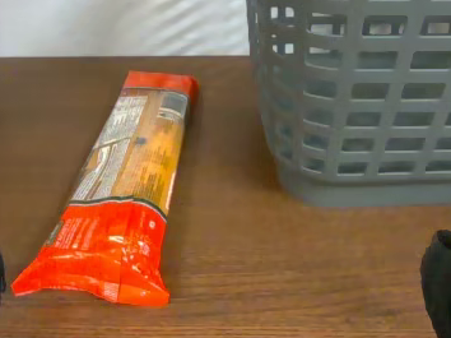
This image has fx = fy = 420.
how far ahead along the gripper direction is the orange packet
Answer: ~125 millimeters
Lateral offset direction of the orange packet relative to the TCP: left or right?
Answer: left
